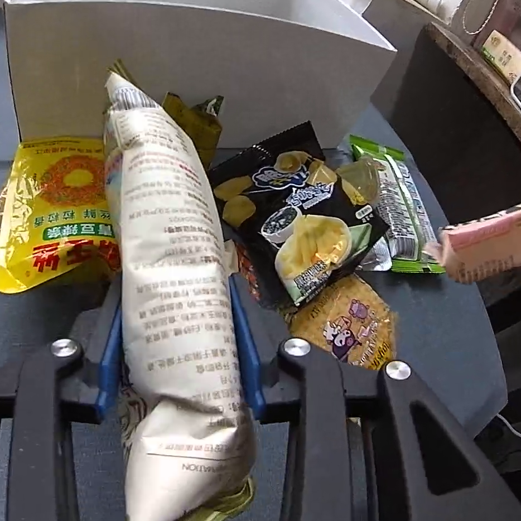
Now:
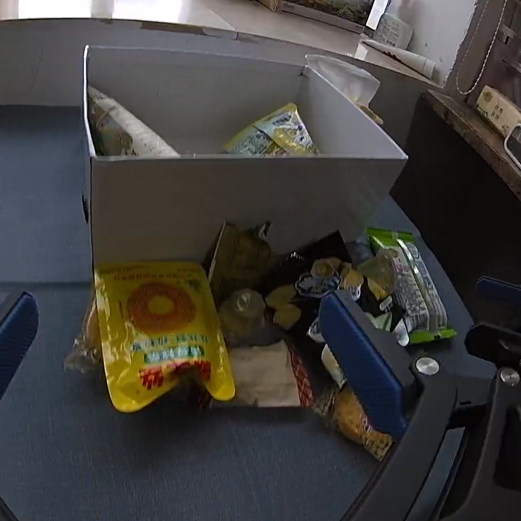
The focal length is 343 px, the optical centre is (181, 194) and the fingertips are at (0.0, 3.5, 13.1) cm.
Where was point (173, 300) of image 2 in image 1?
[94, 174]
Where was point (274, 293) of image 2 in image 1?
[226, 184]
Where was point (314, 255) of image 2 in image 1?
[280, 149]
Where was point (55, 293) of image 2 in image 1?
out of view
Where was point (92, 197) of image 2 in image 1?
[7, 49]
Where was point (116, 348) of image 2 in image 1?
[18, 223]
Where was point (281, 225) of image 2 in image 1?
[240, 108]
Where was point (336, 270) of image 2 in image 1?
[304, 164]
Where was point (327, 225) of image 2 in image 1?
[296, 116]
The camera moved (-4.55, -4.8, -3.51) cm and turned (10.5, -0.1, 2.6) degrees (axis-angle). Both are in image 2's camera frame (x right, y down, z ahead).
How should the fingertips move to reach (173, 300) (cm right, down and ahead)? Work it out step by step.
Match in image 1: (94, 174)
Lens distortion: small
Corrected for the turn = (94, 174) rotated by (-10.5, 0.1, -2.6) degrees = (95, 241)
Parallax in x = 95 - 173 = -78 px
Pixels from centre = 95 - 181 = -86 px
Depth = (focal length · move right - pixels from centre · move ahead) / parallax = (343 · (-4.55) - (-86) · (-3.51)) / (-78) = (-1560.65 - 301.86) / (-78) = -1862.51 / (-78) = 23.9 cm
Right of the camera ≈ -0.6 cm
Down from the camera ≈ 7.6 cm
From the fingertips = (right, down, depth) - fingertips = (-0.6, 7.6, 23.9) - (0.0, 3.5, 13.1) = (-0.6, 4.1, 10.8) cm
Between the fingers? no
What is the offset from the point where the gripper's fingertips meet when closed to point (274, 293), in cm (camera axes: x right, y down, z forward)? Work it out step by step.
Match in image 1: (226, 184)
Lens distortion: too large to triangulate
Depth ≈ 27.3 cm
Right of the camera ≈ 7.9 cm
Down from the camera ≈ 8.3 cm
From the fingertips = (right, down, depth) - fingertips = (7.9, 8.3, 27.3) - (0.0, 3.5, 13.1) = (7.9, 4.8, 14.2) cm
Between the fingers? no
